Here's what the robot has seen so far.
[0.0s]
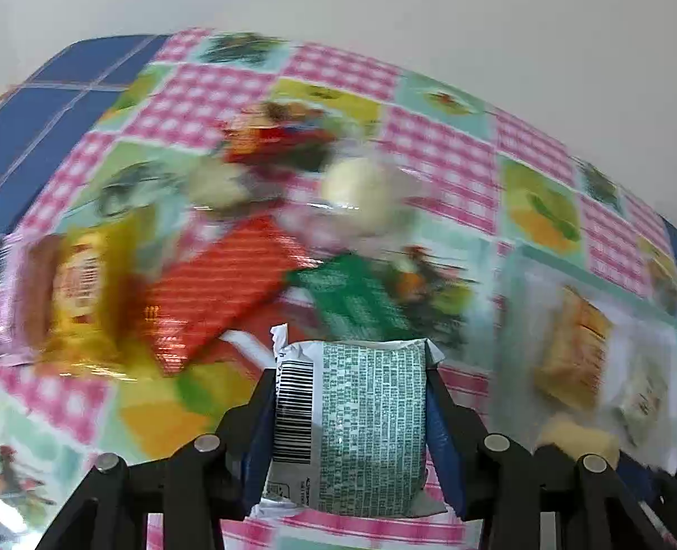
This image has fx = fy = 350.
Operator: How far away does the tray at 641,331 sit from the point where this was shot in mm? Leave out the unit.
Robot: 269
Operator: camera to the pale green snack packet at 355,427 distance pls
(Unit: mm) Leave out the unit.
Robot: 99
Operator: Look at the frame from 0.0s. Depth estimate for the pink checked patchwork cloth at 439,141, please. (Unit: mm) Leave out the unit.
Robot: 318
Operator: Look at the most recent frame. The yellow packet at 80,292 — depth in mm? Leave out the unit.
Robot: 160
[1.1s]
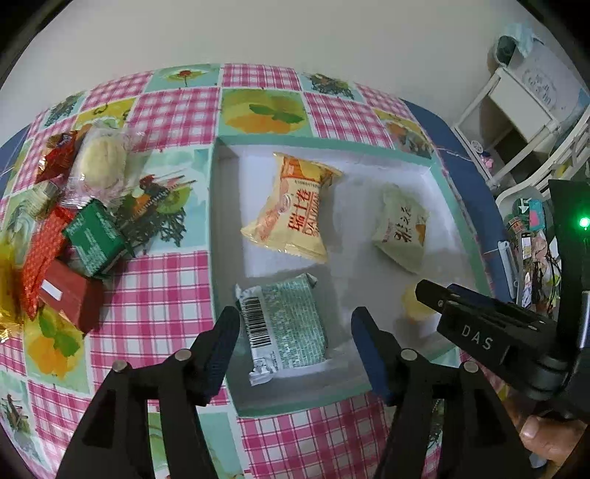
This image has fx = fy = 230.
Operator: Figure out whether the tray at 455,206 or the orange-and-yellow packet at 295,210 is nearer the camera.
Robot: orange-and-yellow packet
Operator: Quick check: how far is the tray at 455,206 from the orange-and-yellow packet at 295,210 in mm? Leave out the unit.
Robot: 236
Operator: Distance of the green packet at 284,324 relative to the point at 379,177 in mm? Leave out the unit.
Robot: 210
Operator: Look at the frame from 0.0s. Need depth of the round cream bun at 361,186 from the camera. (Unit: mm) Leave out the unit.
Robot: 228
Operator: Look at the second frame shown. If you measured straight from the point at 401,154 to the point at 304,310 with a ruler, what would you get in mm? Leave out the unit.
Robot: 235
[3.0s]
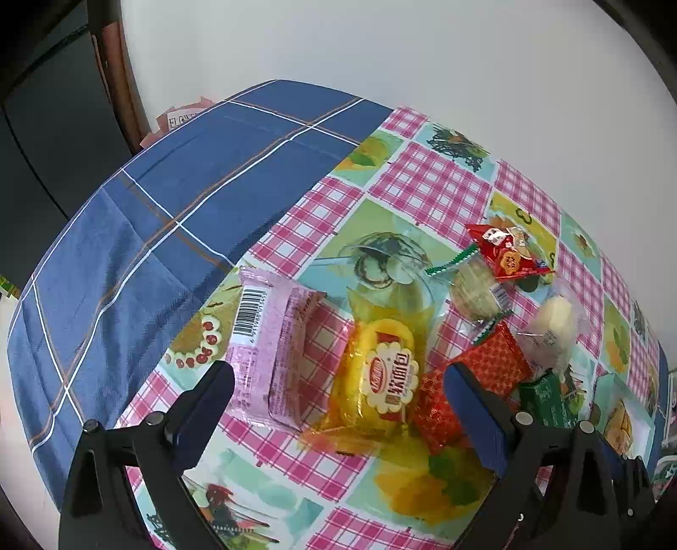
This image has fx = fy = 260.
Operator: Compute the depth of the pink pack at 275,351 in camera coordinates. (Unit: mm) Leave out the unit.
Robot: 148
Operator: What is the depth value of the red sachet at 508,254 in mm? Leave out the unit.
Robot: 186
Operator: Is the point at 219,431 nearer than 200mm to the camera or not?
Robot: Yes.
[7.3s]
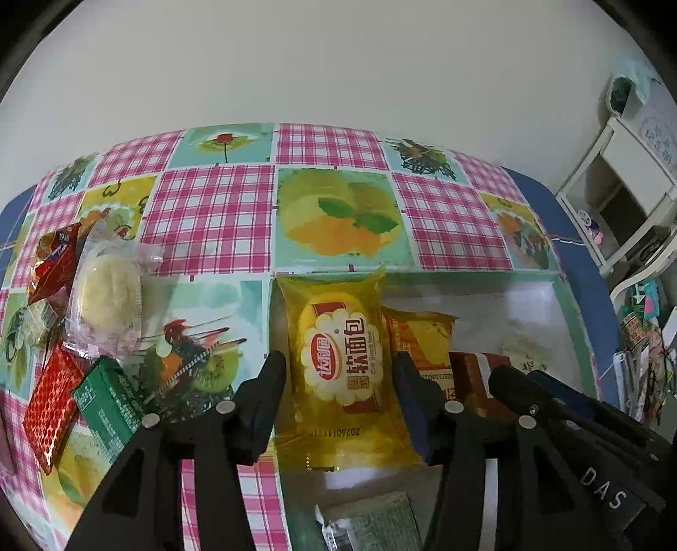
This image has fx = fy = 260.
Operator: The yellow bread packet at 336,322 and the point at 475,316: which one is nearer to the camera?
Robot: yellow bread packet at 336,322
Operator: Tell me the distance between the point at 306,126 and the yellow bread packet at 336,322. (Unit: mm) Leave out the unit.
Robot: 274
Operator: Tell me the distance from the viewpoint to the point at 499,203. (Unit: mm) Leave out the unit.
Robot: 288
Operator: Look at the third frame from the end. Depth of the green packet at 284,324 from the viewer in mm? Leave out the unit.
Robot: 141
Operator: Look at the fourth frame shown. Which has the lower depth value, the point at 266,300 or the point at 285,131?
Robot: point at 266,300
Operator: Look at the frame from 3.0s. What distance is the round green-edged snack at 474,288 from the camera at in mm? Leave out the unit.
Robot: 197
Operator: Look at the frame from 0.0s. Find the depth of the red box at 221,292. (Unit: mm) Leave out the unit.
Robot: 207
